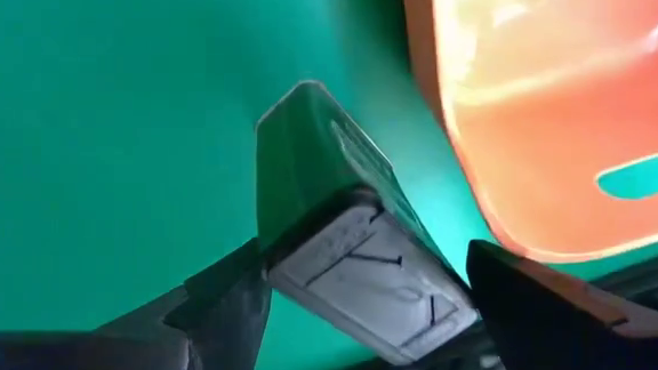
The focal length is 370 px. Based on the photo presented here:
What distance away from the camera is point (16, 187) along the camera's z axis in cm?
14.5

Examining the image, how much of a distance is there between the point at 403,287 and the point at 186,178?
10.7cm

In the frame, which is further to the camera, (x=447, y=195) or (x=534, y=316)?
(x=447, y=195)

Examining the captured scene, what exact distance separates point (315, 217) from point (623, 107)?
13.2 centimetres

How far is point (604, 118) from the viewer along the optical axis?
134mm

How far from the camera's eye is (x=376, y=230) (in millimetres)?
78

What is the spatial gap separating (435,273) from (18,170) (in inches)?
6.10

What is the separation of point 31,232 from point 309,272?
141mm

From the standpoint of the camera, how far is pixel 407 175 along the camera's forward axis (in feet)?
0.56

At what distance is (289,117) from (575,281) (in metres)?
0.10

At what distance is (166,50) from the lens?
12.8cm

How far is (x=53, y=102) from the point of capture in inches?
5.16

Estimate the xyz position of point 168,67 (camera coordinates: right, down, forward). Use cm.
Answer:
(-5.6, -4.1, 13.1)

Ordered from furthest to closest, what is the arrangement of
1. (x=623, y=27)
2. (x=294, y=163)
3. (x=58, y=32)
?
(x=623, y=27) > (x=58, y=32) > (x=294, y=163)

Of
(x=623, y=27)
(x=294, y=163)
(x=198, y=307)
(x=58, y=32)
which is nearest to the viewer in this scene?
(x=198, y=307)

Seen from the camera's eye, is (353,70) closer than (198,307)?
No

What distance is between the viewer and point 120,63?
0.419ft

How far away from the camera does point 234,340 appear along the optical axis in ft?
0.25

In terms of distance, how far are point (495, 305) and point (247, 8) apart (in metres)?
0.12

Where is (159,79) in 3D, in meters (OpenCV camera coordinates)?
(-0.060, -0.037, 0.133)

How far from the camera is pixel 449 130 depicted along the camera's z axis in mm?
94

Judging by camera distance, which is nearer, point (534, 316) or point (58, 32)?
point (534, 316)

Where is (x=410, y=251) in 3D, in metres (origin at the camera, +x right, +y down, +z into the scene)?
(0.018, 0.015, 0.082)
